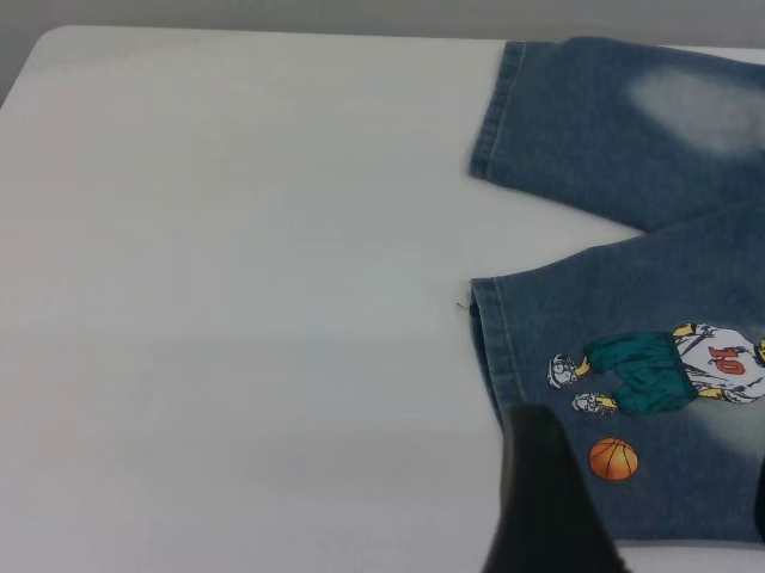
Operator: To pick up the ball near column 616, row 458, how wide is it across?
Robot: Approximately 2.8 centimeters
